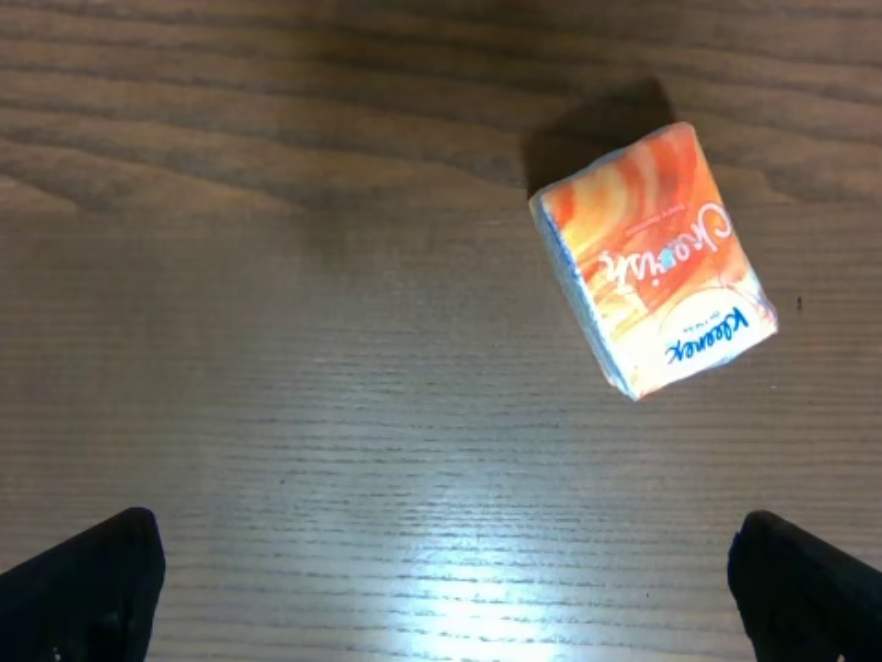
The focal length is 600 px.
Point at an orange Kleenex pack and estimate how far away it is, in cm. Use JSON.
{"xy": [675, 311], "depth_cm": 18.2}
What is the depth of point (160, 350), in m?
0.21
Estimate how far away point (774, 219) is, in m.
0.21
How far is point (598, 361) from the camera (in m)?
0.22
